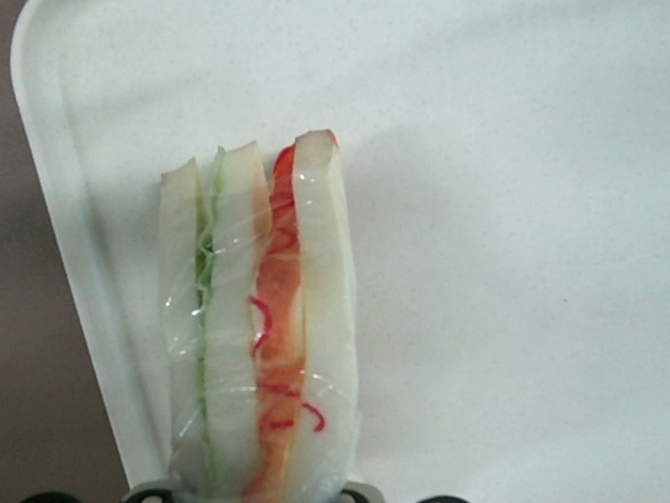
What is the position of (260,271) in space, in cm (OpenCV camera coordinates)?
(-1.8, 0.5, 13.3)

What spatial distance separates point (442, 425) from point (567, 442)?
0.053 meters

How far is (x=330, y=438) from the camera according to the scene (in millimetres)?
115

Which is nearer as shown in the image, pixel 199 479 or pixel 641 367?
pixel 199 479

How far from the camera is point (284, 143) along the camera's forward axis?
0.649ft

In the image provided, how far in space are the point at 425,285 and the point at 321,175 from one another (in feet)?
0.263

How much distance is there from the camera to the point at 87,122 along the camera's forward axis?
0.627ft

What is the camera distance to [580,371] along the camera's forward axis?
0.734ft

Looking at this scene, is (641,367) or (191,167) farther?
(641,367)

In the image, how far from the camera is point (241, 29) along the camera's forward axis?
19.0cm

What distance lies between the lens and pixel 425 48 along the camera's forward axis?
0.195m

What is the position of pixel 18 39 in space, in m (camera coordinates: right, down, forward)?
(-0.102, -0.068, 0.179)

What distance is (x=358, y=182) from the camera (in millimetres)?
203

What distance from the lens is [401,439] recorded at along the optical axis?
0.225 metres

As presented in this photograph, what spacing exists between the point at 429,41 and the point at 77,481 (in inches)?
8.60

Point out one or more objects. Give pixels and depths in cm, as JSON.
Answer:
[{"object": "tray", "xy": [539, 210], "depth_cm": 20.9}, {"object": "sandwich", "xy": [263, 358], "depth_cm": 12.1}]

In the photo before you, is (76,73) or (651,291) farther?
(651,291)

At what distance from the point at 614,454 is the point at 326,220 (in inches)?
6.87
